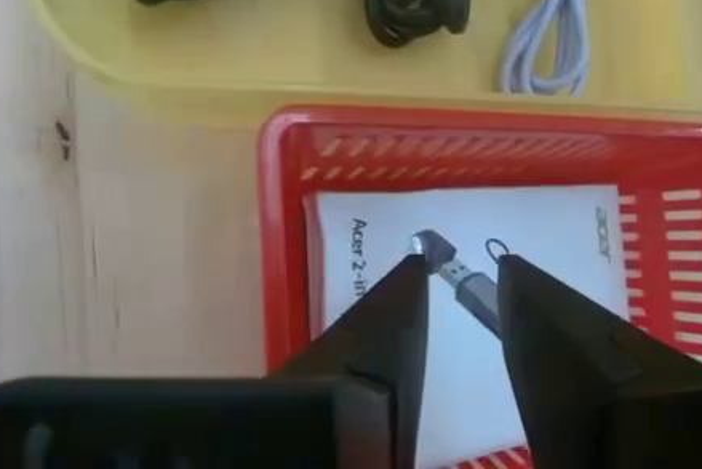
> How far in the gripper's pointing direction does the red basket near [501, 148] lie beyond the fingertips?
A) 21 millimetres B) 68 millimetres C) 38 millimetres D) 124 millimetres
C) 38 millimetres
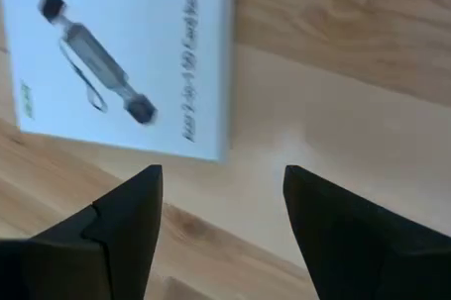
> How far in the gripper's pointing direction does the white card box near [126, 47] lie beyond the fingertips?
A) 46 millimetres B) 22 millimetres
A) 46 millimetres
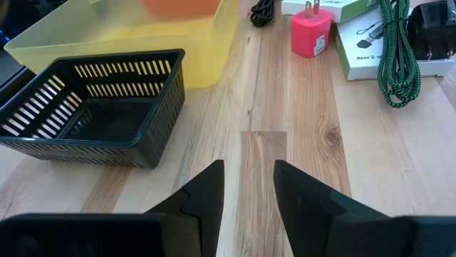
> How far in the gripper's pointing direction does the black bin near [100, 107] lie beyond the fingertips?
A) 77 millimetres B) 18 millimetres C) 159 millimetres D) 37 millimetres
C) 159 millimetres
